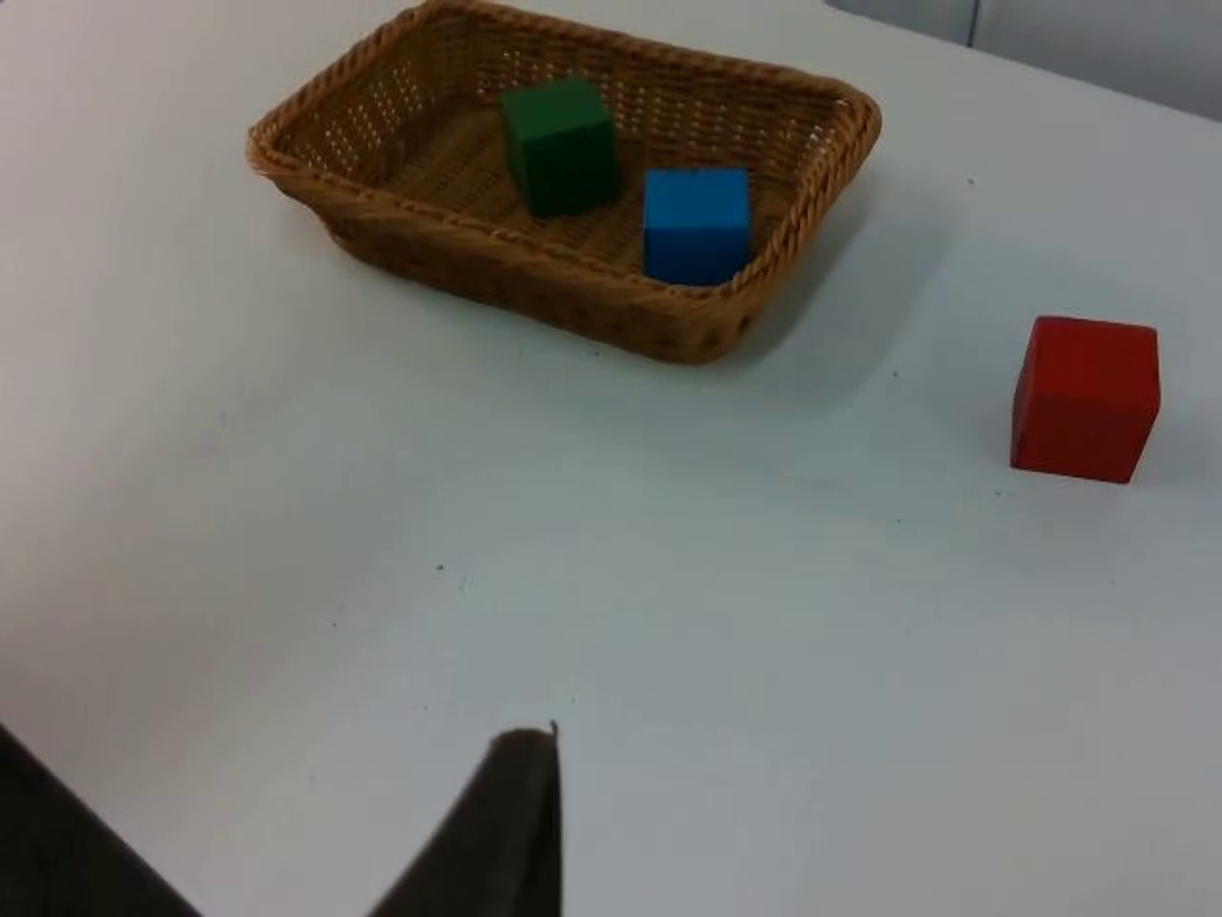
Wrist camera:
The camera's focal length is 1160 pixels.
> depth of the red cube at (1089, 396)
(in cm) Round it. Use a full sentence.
Seen from the camera, the red cube at (1089, 396) lies at a depth of 47 centimetres.
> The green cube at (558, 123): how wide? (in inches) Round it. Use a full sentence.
For the green cube at (558, 123), the width is 2 inches.
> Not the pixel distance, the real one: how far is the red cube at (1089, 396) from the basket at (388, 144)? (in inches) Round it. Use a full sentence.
The basket at (388, 144) lies at a distance from the red cube at (1089, 396) of about 16 inches.
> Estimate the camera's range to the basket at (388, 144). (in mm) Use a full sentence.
The z-distance from the camera to the basket at (388, 144) is 674 millimetres.
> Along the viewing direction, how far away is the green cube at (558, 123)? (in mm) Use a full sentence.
From the lens, the green cube at (558, 123) is about 605 millimetres away.
